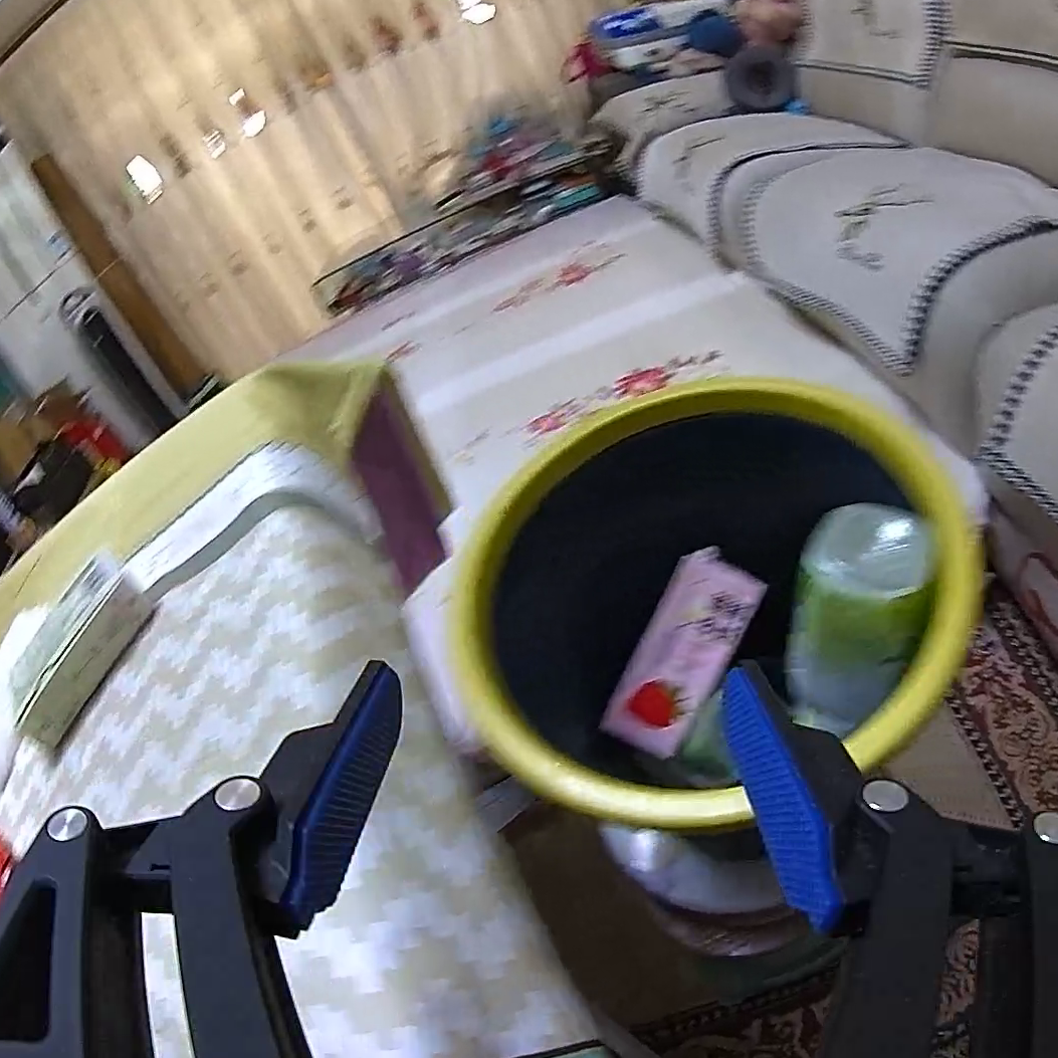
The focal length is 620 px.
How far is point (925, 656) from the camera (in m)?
0.194
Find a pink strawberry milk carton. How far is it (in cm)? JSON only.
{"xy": [707, 604], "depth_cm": 37.7}
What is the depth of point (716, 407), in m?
0.337
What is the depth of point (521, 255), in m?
2.120
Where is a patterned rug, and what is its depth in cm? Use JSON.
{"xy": [1020, 744], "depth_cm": 67.7}
